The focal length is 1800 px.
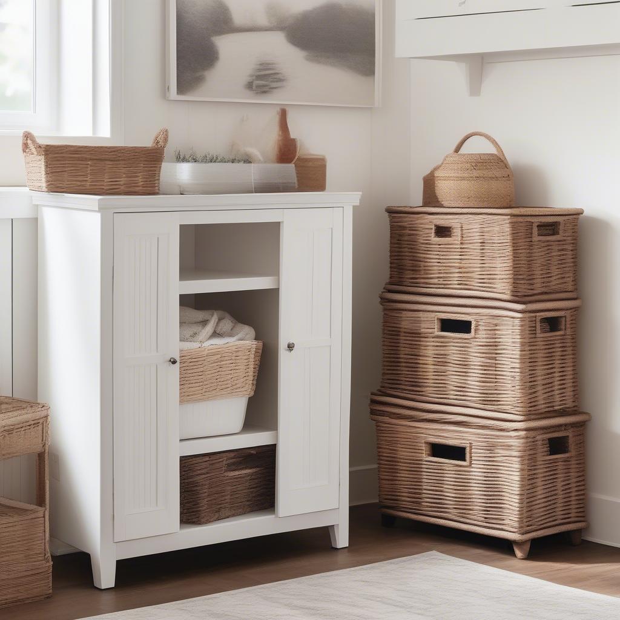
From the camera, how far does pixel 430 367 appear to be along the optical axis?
5.45 meters

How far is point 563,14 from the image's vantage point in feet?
16.4

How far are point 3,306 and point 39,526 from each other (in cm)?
69

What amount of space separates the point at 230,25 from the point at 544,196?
1.10 meters

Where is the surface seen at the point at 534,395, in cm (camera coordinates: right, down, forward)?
(65, 25, 520)

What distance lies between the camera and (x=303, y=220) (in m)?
5.01

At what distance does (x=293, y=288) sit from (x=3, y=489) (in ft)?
3.17

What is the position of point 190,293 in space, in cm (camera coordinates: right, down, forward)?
(-35, -5, 532)

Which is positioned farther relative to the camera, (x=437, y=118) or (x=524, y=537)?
(x=437, y=118)

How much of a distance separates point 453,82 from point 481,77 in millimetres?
167

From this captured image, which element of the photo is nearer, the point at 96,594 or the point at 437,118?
the point at 96,594

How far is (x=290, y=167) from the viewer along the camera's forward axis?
5112 millimetres

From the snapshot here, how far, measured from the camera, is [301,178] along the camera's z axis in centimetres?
538

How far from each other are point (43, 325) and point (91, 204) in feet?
1.98

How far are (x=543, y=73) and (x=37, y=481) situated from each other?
205 cm

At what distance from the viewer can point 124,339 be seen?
4.52m

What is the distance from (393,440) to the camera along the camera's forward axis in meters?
5.59

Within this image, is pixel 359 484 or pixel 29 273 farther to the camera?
pixel 359 484

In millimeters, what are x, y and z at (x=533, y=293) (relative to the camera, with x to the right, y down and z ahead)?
(647, -48, 5209)

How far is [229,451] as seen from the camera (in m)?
4.98

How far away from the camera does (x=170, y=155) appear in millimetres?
5402
